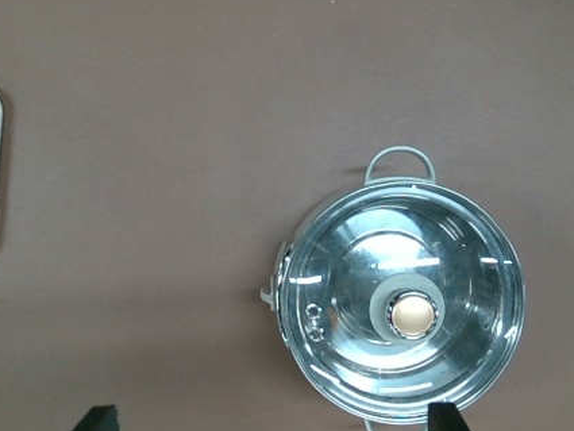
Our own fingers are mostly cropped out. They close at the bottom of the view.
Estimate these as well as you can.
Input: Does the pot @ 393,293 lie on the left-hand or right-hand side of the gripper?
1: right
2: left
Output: 1: right
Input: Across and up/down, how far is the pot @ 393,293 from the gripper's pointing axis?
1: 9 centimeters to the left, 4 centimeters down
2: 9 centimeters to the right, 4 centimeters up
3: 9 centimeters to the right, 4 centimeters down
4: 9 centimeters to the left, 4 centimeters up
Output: 3: 9 centimeters to the right, 4 centimeters down
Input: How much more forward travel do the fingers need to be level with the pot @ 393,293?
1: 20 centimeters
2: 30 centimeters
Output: 2: 30 centimeters
